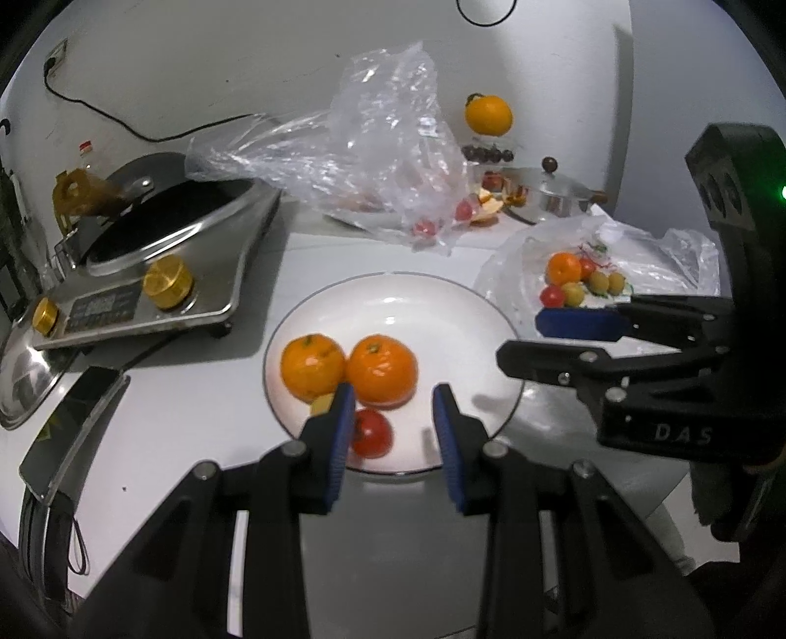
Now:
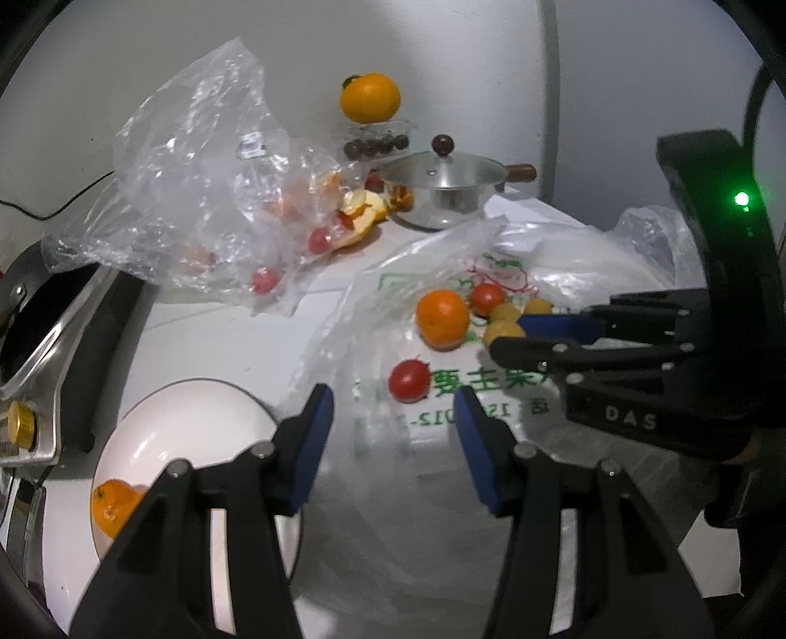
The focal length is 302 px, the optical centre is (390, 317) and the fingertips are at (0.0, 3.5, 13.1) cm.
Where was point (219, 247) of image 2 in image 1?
[397, 194]
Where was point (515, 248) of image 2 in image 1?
[606, 238]
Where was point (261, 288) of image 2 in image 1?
[424, 233]
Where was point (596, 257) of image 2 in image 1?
[651, 254]
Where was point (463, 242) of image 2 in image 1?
[578, 227]
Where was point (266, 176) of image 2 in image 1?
[437, 152]
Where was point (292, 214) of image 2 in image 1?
[452, 186]
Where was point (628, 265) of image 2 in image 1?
[670, 263]
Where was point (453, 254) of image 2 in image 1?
[571, 233]
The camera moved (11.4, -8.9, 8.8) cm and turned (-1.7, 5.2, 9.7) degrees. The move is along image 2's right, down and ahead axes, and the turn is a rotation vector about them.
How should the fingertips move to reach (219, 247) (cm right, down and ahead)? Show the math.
In image 1: (397, 194)
Lens distortion: too large to triangulate
Depth by eye ≈ 24.9 cm
Right of the camera ≈ -16.3 cm
Down from the camera ≈ -6.7 cm
Offset = (right, down, depth) − fingertips = (-16.3, -6.7, 24.9) − (0.0, 3.5, 13.1) = (-16.3, -10.2, 11.8) cm
Between the fingers? no
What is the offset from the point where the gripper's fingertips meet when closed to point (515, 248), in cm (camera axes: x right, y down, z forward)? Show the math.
In image 1: (606, 238)
Lens distortion: too large to triangulate
Depth by eye ≈ 21.5 cm
Right of the camera ≈ 9.6 cm
Down from the camera ≈ -5.3 cm
Offset = (right, down, depth) − fingertips = (9.6, -5.3, 21.5) − (0.0, 3.5, 13.1) = (9.6, -8.8, 8.4) cm
Between the fingers? no
